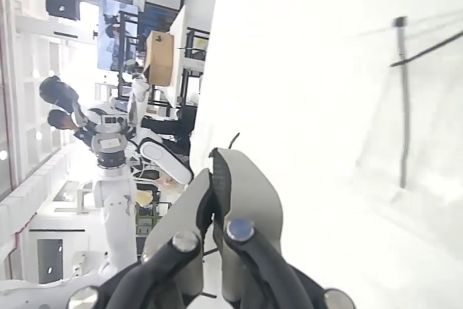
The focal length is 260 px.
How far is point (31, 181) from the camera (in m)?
4.713
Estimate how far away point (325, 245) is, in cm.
23.1
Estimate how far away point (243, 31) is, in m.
0.468
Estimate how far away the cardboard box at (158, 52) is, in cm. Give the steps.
Physical size ≈ 32.6 cm
Edges: (157, 85), (160, 32)
Size in pixels = √((160 − 157)² + (85 − 32)²) = 53 px
Depth = focal length × physical size / size in pixels = 260 × 32.6 / 53 = 159.9 cm
